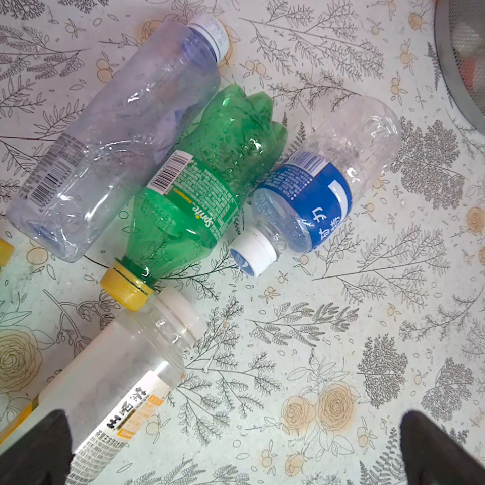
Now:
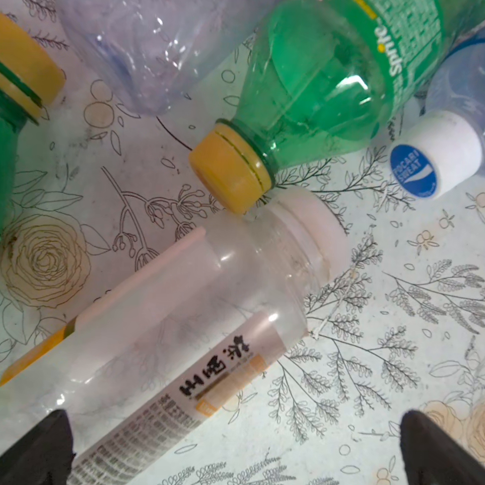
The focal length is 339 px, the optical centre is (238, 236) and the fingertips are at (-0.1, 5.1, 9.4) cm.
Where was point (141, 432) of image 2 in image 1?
[88, 459]
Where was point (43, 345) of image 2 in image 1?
[18, 418]
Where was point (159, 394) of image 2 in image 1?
[95, 431]
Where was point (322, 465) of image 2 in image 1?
[222, 457]
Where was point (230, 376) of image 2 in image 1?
[137, 411]
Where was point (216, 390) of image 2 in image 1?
[130, 421]
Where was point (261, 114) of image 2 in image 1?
[139, 251]
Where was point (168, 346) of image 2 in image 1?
[103, 399]
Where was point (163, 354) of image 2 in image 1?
[100, 405]
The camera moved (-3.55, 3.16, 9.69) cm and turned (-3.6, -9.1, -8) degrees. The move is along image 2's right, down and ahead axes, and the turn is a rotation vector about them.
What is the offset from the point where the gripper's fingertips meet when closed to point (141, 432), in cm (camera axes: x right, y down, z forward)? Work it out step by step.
In image 1: (88, 459)
Lens distortion: small, but non-square pixels can throw off triangulation
Estimated depth ~ 10.5 cm
Right of the camera ~ -3.0 cm
Down from the camera ~ 5.7 cm
From the fingertips = (right, down, depth) - fingertips = (-3.0, 5.7, 10.5) - (-0.1, 5.1, 9.4) = (-2.9, 0.6, 1.1) cm
Between the fingers? maybe
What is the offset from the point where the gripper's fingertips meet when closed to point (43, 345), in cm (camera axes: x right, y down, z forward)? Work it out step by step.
In image 1: (18, 418)
Lens distortion: small
With the camera's turn undone = (18, 418) rotated by (3.6, 9.1, 8) degrees = (74, 352)
Disparity in x = 74 - 43 = 31 px
Pixels from centre = 74 - 238 = -164 px
Depth = (focal length * move right - pixels from centre * move ahead) / disparity = (339 * (-3.55) - (-164) * 9.69) / 31 = (-1203.45 - (-1589.16)) / 31 = 385.71 / 31 = 12.4 cm
Right of the camera ~ -7.1 cm
Down from the camera ~ 3.7 cm
From the fingertips = (right, down, depth) - fingertips = (-7.1, 3.7, 12.4) - (-0.1, 5.1, 9.4) = (-7.0, -1.4, 3.0) cm
Between the fingers? no
